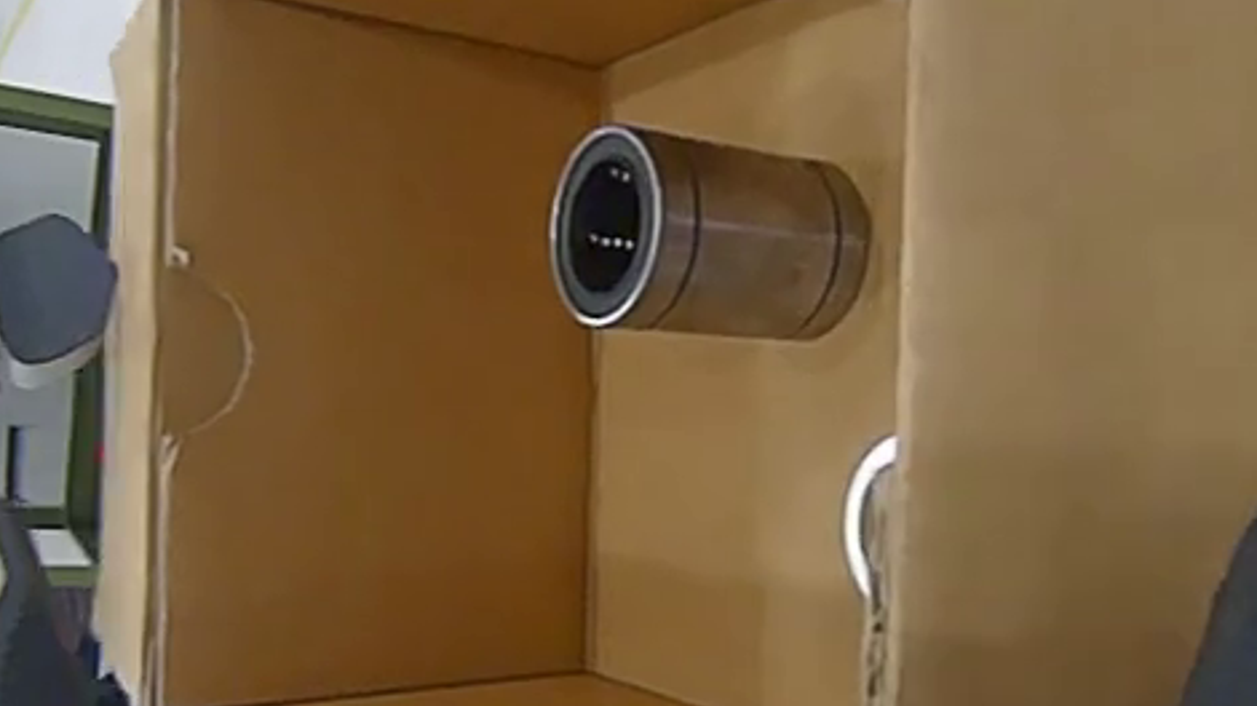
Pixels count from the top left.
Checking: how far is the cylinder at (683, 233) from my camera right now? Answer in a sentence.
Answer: The camera is 31.3 centimeters from the cylinder at (683, 233).
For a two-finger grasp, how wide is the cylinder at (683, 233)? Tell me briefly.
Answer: Just about 4.8 centimeters.
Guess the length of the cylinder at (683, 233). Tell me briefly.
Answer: About 8.5 centimeters.
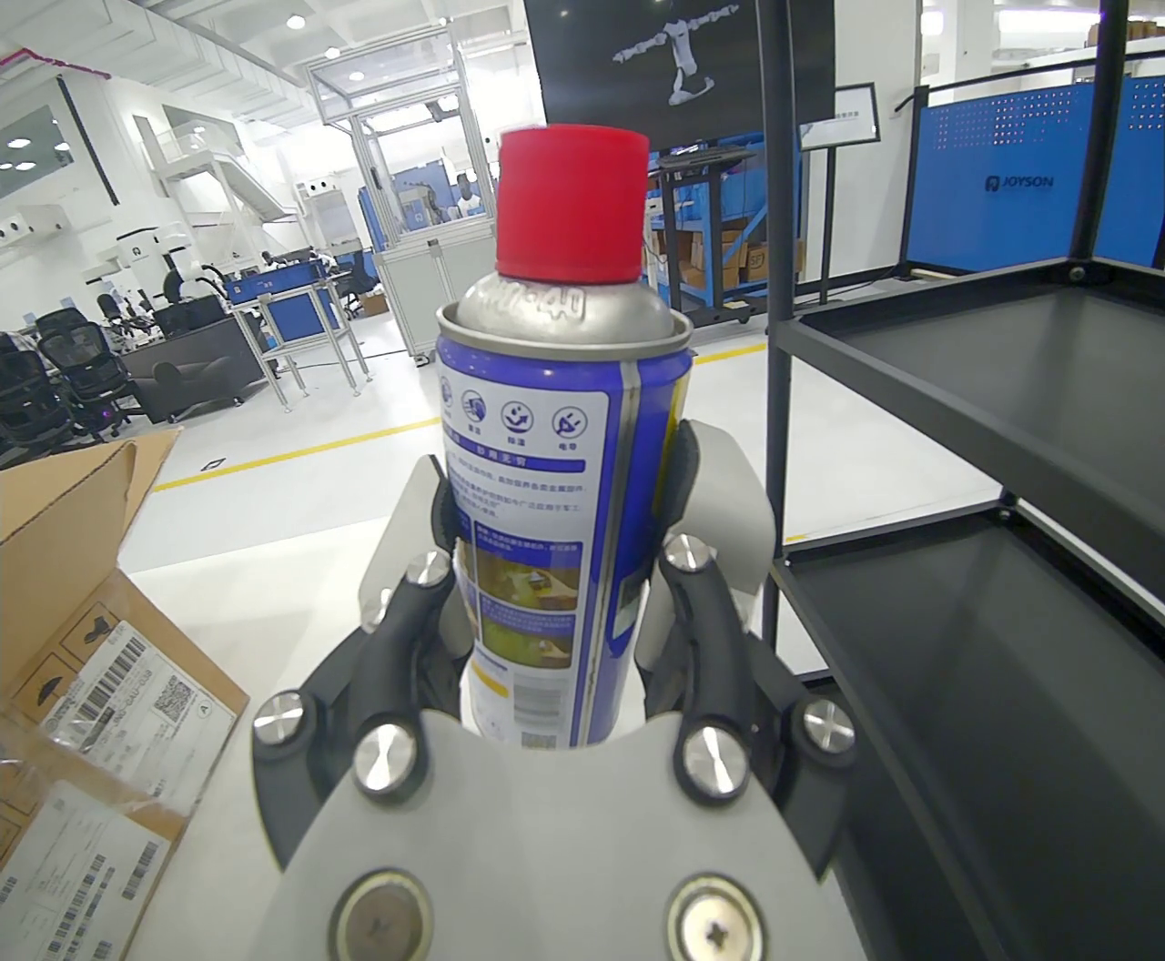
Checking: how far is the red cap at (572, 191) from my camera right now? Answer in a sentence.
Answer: The camera is 8.2 centimeters from the red cap at (572, 191).
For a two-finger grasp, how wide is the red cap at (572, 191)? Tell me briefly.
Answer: Just about 3.0 centimeters.
